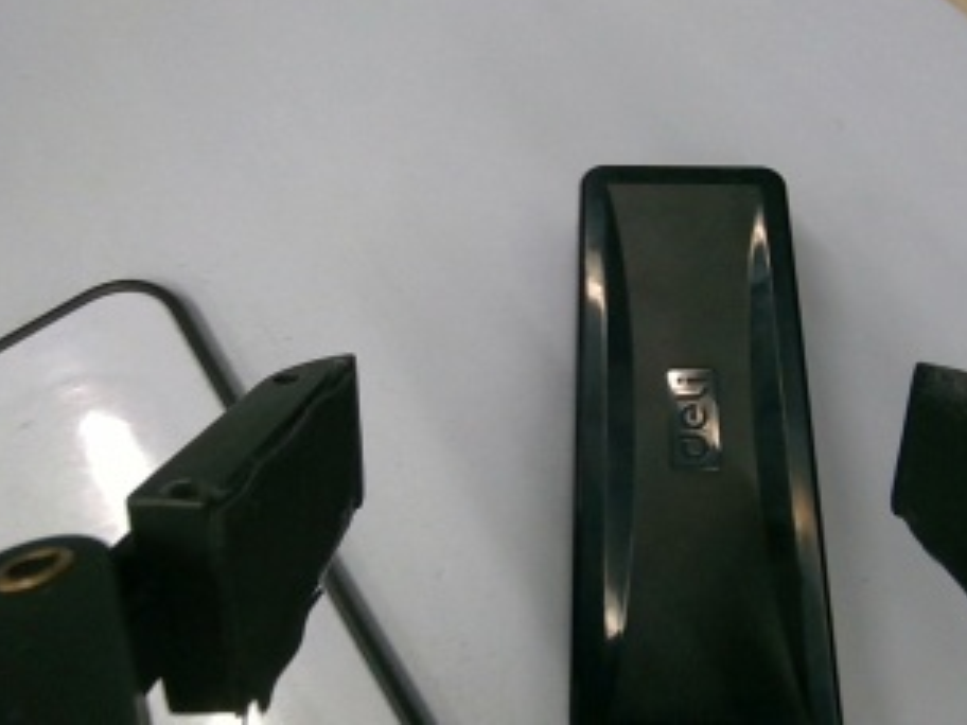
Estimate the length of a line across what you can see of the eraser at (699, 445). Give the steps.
Real size ≈ 4.7 cm
Edges: (577, 445), (812, 445)
Size in the image = 812 - 577 = 235 px
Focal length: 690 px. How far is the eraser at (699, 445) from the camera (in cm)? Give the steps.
Distance = focal length * real size / size in the image = 690 * 4.7 / 235 = 13.8 cm
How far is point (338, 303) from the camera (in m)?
0.184
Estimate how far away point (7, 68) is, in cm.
22.0
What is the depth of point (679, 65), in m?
0.210
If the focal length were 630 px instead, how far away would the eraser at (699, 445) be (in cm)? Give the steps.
Distance = focal length * real size / size in the image = 630 * 4.7 / 235 = 12.6 cm
